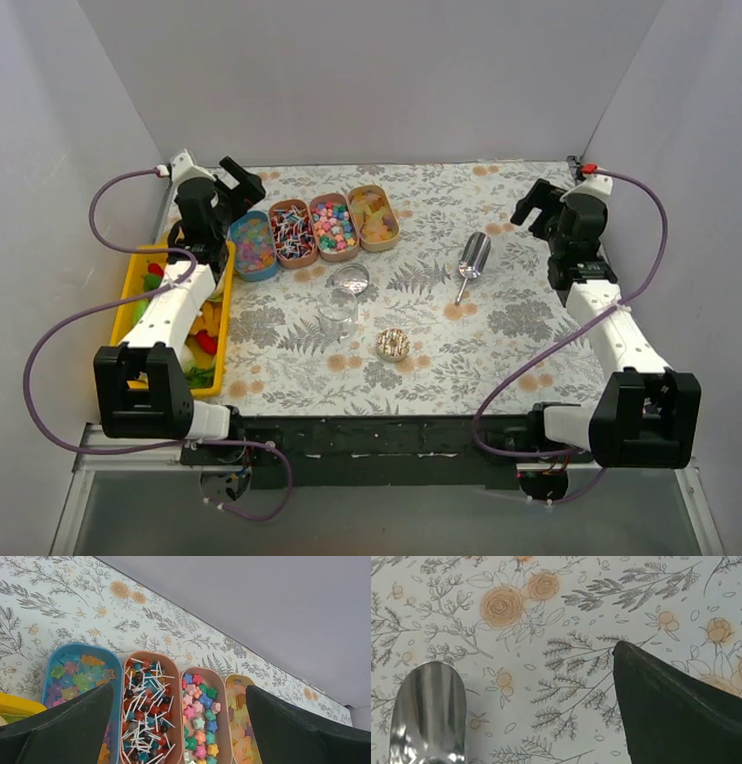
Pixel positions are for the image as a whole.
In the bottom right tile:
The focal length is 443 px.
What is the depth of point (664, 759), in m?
0.105
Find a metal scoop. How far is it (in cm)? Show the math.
Pixel: (430, 744)
Opposite edges: (389, 761), (465, 761)
Apparent size = 465 − 389 = 76 px
True size ≈ 5.6 cm
Depth = focal length × true size ÷ apparent size = 443 × 5.6 ÷ 76 = 32.6 cm
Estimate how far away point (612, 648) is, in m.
0.351
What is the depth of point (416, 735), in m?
0.316
